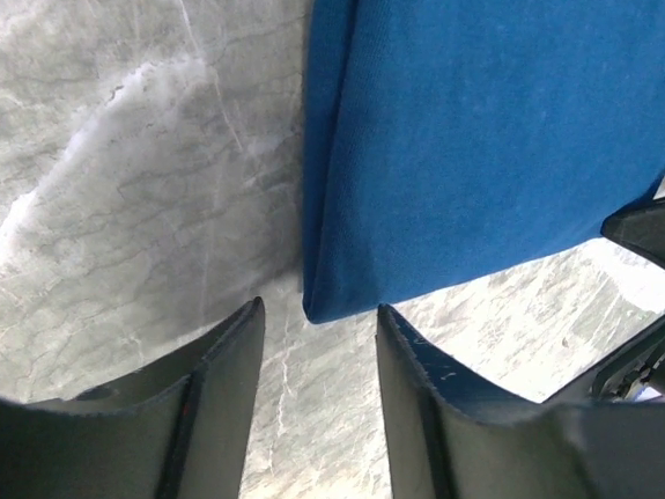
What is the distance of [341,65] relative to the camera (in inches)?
4.87

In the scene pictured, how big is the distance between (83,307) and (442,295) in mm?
151

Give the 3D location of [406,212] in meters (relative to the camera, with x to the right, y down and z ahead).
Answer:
(0.026, -0.013, 0.158)

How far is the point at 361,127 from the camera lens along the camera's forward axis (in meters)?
0.13

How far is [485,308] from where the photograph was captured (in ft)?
0.79

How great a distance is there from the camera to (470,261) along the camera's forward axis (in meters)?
0.19

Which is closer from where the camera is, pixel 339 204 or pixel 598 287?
pixel 339 204

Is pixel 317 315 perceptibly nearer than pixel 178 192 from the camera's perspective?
No

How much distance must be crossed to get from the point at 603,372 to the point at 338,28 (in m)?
0.41

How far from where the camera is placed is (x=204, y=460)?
0.278ft

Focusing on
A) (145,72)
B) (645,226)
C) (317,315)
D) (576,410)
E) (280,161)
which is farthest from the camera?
(645,226)

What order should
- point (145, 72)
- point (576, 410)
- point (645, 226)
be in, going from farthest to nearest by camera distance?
point (645, 226), point (145, 72), point (576, 410)

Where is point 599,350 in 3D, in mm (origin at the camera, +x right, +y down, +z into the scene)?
(228, 86, 379)

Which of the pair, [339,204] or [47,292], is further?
[339,204]

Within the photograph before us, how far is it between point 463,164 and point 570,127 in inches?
2.24

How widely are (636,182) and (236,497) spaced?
0.780ft

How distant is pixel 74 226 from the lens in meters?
0.12

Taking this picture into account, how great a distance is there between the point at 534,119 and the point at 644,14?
2.31 inches

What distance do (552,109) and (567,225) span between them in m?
0.07

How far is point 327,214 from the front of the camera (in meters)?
0.14

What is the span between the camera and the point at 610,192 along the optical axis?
225 millimetres

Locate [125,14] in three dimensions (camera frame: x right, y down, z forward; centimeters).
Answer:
(-4.5, -5.1, 9.9)

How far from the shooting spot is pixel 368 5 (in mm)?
115
